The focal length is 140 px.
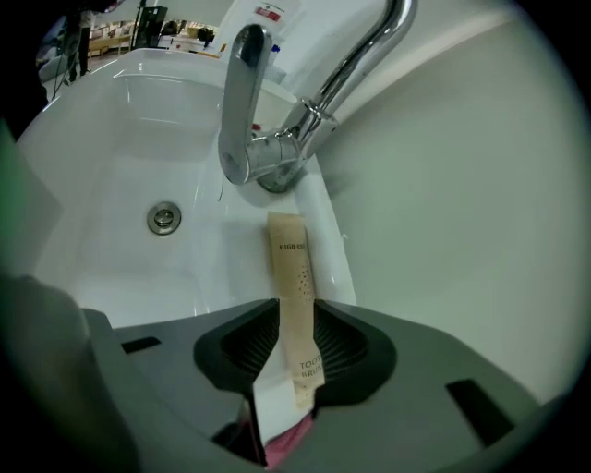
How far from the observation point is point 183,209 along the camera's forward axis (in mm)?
220

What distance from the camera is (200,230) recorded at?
0.647 feet

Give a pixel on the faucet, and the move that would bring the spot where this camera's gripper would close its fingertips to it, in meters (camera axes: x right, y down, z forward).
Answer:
(269,139), offset (-0.013, -0.123, -0.015)

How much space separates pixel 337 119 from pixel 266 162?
0.080 metres

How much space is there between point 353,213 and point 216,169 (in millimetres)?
284

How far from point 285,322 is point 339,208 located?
283 mm

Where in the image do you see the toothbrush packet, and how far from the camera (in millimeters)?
[294,278], 132 millimeters

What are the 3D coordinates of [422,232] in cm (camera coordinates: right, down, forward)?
(22.3, -0.2, 19.4)

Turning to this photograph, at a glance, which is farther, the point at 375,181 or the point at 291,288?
the point at 375,181

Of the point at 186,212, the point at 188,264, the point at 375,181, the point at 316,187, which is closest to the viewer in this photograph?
the point at 316,187

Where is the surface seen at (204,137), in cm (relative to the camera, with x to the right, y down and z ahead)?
(-21.3, -22.7, 25.3)

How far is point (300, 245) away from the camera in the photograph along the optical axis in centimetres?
14.4

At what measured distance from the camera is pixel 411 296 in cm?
19.8

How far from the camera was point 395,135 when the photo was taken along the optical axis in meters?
0.220

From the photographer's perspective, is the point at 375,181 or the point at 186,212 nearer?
the point at 186,212

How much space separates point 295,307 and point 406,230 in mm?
237

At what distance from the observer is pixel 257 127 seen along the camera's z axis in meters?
0.085

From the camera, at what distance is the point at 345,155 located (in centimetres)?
32.4

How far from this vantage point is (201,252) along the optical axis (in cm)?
18.7
